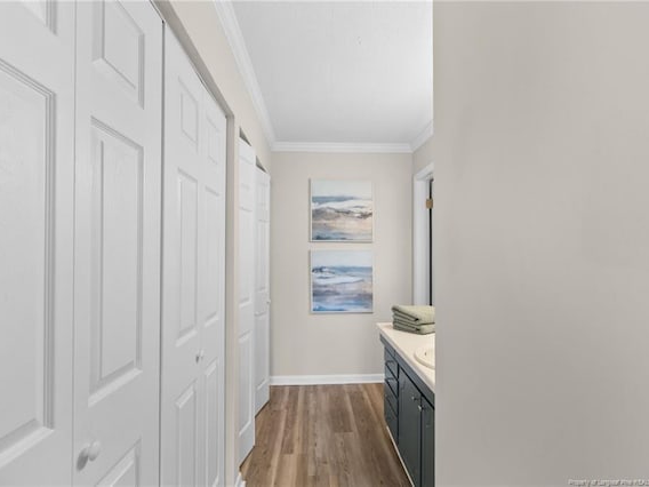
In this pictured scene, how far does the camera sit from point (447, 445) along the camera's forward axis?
39.2 inches

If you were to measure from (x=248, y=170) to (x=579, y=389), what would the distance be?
2364 millimetres

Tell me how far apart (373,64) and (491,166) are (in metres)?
1.90

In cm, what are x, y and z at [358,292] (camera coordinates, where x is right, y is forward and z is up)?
(36, 414, -51)

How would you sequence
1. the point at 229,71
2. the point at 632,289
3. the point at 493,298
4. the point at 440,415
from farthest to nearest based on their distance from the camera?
the point at 229,71
the point at 440,415
the point at 493,298
the point at 632,289

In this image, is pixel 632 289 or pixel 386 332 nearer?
pixel 632 289

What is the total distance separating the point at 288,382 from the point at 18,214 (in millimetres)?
3787

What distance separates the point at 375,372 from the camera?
13.6ft

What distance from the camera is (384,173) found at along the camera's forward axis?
13.7ft

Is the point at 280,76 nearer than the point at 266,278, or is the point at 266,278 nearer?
the point at 280,76

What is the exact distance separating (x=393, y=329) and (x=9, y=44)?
9.28ft

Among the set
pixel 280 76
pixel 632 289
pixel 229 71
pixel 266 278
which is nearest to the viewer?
pixel 632 289

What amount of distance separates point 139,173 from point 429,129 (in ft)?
9.85

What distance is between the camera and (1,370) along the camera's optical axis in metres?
0.59

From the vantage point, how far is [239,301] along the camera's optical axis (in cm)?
244

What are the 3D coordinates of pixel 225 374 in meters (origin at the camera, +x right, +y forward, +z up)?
(-0.54, 2.14, -0.71)

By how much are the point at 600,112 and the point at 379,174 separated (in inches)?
148

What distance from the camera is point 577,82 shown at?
1.68 feet

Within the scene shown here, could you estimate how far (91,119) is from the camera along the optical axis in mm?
828

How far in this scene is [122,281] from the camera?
986 millimetres

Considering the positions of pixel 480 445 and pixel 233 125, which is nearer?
pixel 480 445

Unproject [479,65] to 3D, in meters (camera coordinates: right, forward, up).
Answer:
(0.31, 0.79, 0.36)

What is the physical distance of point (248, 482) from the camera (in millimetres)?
2333
